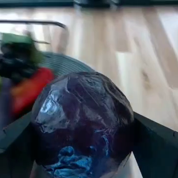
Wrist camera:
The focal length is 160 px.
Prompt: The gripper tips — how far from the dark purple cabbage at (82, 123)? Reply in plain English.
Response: Distance from the fingertips to the dark purple cabbage at (82, 123): 3.5 cm.

